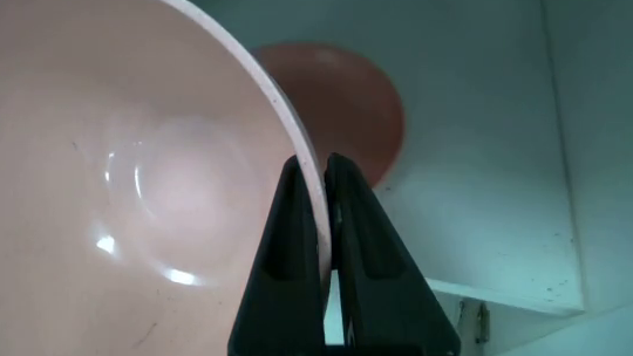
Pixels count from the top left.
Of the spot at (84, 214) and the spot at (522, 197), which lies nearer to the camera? the spot at (84, 214)
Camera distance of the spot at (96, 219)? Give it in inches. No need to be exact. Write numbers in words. six inches
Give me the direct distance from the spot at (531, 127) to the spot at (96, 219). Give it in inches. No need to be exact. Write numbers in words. ten inches
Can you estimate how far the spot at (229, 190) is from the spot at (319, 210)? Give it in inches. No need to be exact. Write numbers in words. three inches
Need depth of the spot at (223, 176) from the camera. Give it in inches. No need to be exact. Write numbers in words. six inches
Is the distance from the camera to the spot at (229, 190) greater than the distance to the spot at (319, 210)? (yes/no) yes
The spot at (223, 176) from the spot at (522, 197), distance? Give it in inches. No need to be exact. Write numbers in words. seven inches
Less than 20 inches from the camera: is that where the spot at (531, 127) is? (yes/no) yes
